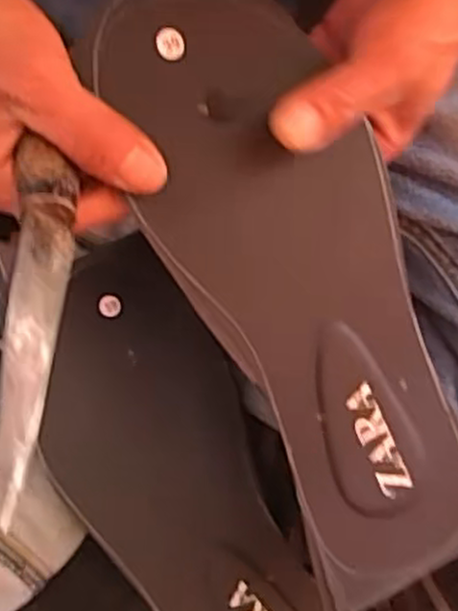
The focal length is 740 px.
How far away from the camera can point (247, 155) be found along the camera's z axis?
0.984 feet

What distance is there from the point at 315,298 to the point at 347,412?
0.05m

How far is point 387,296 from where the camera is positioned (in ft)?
0.99

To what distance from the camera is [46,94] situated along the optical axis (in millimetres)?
261

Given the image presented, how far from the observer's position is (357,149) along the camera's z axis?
30.1cm

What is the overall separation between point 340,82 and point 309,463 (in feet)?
0.49

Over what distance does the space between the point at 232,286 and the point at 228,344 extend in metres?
0.02

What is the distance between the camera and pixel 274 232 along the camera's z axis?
302 millimetres

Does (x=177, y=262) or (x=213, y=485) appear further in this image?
(x=213, y=485)

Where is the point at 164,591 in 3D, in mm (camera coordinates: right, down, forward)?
(-29, 135, 360)

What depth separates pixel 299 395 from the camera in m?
0.30

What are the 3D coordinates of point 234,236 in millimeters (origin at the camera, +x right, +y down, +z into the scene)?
(3, -28, 300)

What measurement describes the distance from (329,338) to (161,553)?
0.14 m

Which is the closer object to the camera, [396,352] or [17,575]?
[396,352]

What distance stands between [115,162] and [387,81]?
108mm

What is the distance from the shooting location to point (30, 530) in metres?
0.38

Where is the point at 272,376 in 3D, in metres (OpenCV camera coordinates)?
(0.018, 0.028, 0.299)

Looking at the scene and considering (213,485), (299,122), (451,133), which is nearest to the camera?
(299,122)

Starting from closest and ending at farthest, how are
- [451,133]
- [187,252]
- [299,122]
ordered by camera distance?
[299,122]
[187,252]
[451,133]

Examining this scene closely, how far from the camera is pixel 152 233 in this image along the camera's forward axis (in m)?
0.29

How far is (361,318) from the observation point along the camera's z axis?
0.30 m

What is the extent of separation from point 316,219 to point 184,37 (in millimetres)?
90

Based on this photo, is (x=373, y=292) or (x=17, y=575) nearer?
(x=373, y=292)
